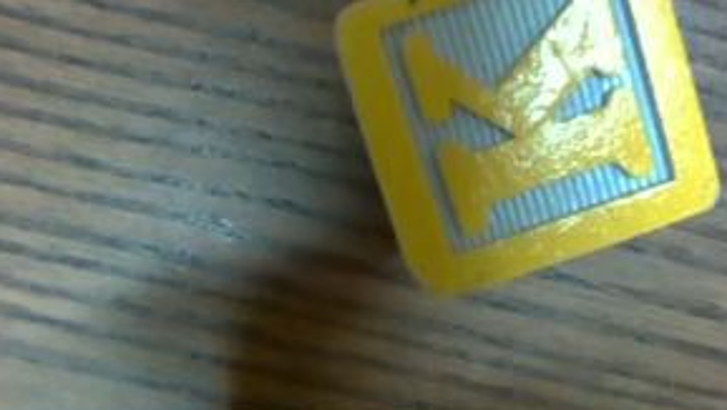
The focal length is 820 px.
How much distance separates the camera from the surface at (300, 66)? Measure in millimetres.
107
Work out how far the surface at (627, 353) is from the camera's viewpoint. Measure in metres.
0.112
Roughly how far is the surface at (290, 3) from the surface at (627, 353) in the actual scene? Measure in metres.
0.065
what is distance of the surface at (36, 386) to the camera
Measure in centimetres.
11.2
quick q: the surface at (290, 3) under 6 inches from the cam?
yes
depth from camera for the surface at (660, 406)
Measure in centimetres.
11.4
